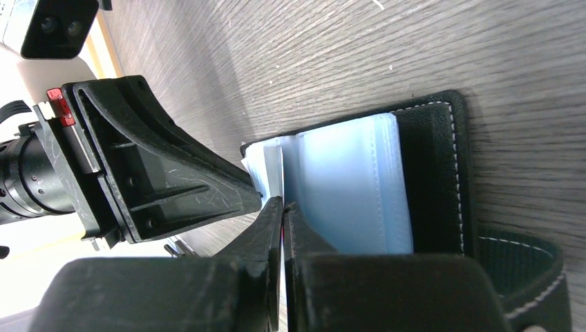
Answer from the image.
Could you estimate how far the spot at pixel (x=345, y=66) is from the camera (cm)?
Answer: 12 centimetres
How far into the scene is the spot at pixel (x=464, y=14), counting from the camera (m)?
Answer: 0.08 metres
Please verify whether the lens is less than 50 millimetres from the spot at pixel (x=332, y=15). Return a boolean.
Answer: False
